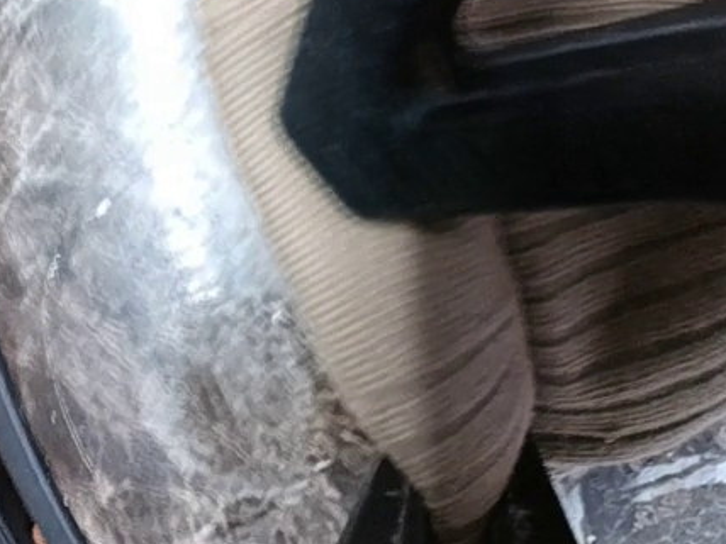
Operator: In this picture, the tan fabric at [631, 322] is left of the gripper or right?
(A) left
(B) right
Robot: B
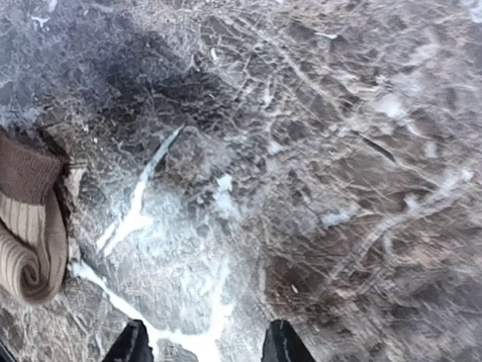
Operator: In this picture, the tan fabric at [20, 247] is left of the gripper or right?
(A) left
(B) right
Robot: A
